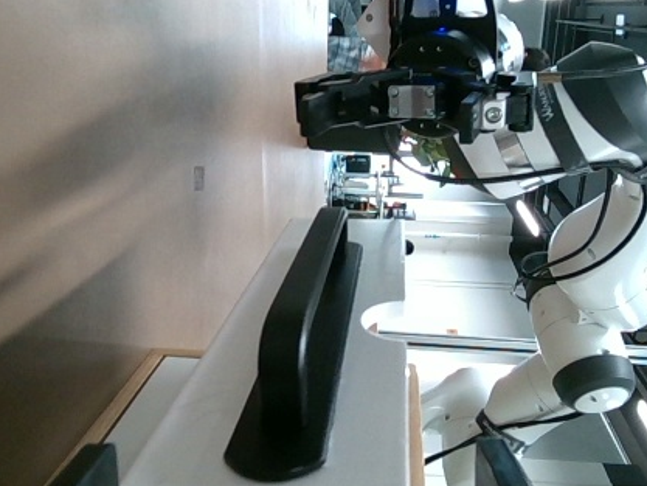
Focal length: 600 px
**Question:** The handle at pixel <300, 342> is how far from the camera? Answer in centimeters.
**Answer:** The camera is 18.8 cm from the handle at pixel <300, 342>.

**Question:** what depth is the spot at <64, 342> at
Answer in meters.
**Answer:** 0.350 m or so.

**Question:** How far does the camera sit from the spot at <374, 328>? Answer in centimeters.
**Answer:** 27.5 cm, roughly.

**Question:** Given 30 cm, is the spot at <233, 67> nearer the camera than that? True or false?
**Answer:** false

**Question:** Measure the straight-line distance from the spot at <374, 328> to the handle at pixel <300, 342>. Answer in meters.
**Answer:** Best guess: 0.093 m.

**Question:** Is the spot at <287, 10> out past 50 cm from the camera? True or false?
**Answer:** true

